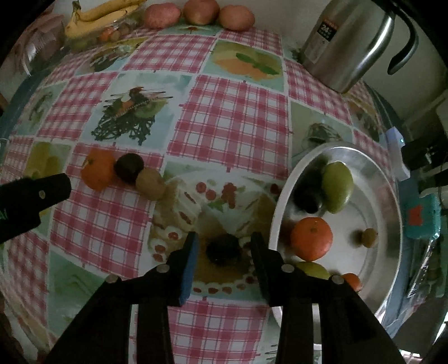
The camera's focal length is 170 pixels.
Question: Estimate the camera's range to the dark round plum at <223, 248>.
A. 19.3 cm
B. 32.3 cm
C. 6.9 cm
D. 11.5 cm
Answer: D.

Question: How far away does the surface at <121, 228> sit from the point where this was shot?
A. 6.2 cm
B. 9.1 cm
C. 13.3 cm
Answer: C.

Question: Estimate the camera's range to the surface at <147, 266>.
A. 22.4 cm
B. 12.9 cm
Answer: B.

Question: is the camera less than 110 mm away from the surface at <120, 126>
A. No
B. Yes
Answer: A.

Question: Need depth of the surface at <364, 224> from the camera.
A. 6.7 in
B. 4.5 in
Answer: A.

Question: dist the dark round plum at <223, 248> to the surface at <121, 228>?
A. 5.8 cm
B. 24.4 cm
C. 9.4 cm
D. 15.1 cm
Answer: C.

